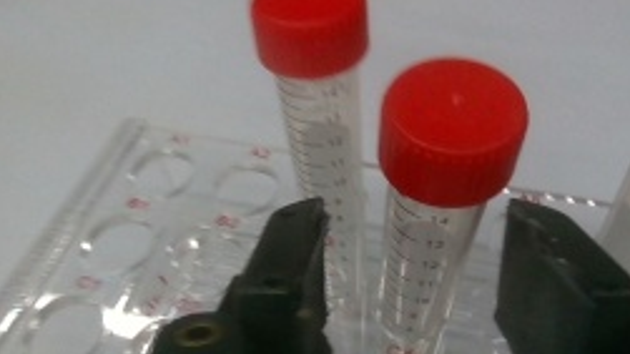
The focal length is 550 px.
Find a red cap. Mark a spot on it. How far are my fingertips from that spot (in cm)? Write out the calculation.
Where the fingertips would meet: pixel (403, 247), depth ≈ 11.2 cm
Red cap: pixel (455, 106), depth ≈ 7.5 cm
Ahead = object depth − fingertip depth = 7.5 − 11.2 = -3.7 cm
Right of the fingertips ≈ 0.4 cm
Down from the fingertips ≈ -2.1 cm
Straight-line distance = √(ahead² + right² + down²) = √((-3.7)² + 0.4² + (-2.1)²) = 4.3 cm
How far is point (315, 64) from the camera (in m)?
0.094
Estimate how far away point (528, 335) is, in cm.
8.9
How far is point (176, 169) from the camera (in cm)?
14.7
